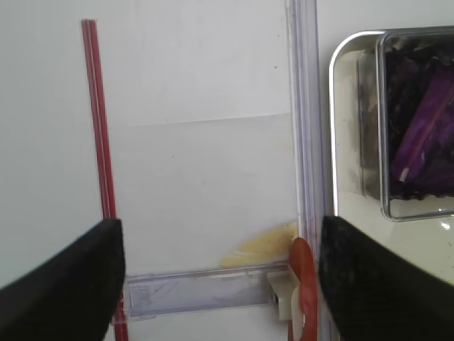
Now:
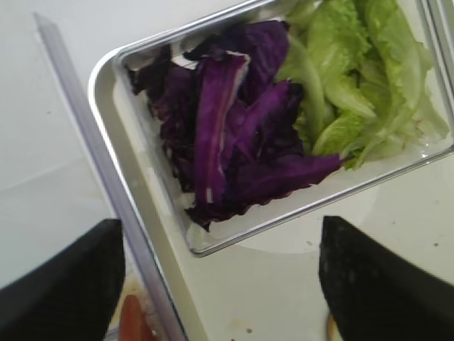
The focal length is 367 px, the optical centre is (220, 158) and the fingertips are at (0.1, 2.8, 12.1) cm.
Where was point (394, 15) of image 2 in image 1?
out of view
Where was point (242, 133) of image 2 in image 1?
[447, 131]
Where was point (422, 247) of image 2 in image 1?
out of view
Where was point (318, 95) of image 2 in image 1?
out of view
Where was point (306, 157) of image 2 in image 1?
out of view
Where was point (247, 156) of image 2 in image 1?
[444, 151]
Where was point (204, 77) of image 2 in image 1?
[433, 75]
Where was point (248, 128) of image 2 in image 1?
[452, 128]
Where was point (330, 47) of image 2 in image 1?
out of view
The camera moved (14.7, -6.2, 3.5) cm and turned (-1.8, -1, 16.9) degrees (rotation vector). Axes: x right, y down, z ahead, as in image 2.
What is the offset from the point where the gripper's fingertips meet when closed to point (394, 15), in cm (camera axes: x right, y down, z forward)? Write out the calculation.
Same point in image 1: out of view, so can't triangulate
Depth by eye ≈ 21.8 cm
Right of the camera ≈ 10.2 cm
Down from the camera ≈ -8.4 cm
Offset = (right, down, depth) − fingertips = (10.2, -8.4, 21.8) − (0.1, 2.8, 12.1) = (10.1, -11.2, 9.7) cm
Is that point where the fingertips would close? no
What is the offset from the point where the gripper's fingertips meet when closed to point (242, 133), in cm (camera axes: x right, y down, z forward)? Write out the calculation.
Same point in image 1: (447, 131)
Lens distortion: small
Without the rotation = (447, 131) rotated by (1.8, 1, -16.9) degrees = (437, 52)
Disparity in x = 437 − 242 = 195 px
Pixels from centre = 437 − 220 = 217 px
Depth = (focal length × move right − pixels from centre × move ahead) ÷ disparity = (367 × 14.7 − 217 × 3.5) ÷ 195 = (5394.9 − 759.5) ÷ 195 = 4635.4 ÷ 195 = 23.8 cm
Right of the camera = (x − centre x) × depth ÷ focal length = (242 − 220) × 23.8 ÷ 367 = 1.4 cm
Down from the camera = (y − centre y) × depth ÷ focal length = (133 − 158) × 23.8 ÷ 367 = -1.6 cm
Offset = (right, down, depth) − fingertips = (1.4, -1.6, 23.8) − (0.1, 2.8, 12.1) = (1.3, -4.4, 11.7) cm
Is that point where the fingertips would close? no
